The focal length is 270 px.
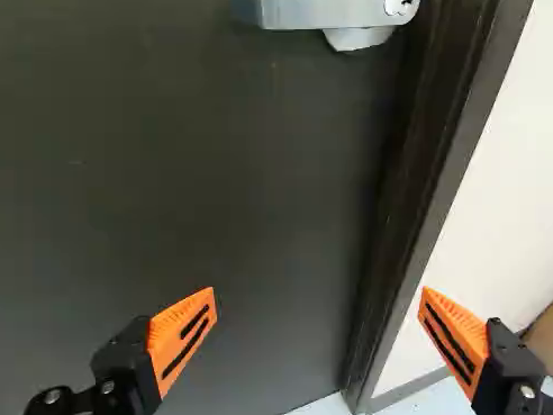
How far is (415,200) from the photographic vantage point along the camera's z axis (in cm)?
32.0

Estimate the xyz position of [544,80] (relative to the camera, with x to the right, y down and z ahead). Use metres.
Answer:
(0.286, -0.138, 0.261)

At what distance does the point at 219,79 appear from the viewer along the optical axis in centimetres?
26.3

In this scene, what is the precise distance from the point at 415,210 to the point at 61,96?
368 millimetres

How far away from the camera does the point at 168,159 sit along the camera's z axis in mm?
291

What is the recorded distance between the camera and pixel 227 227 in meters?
0.355

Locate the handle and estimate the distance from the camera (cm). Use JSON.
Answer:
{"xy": [335, 5], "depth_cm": 19.2}

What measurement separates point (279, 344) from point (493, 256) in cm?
45.4

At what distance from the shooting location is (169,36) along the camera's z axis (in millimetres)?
239

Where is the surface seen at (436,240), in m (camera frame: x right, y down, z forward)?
(0.221, 0.044, 0.344)

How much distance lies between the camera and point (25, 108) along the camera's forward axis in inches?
9.64

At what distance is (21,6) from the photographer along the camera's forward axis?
212 millimetres

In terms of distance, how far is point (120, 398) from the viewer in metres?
0.102

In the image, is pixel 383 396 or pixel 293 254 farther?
pixel 383 396

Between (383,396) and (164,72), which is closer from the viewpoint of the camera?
(164,72)

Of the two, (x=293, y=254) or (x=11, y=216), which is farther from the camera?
(x=293, y=254)

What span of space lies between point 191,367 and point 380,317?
0.367 m

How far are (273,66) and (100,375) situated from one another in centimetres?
26.2
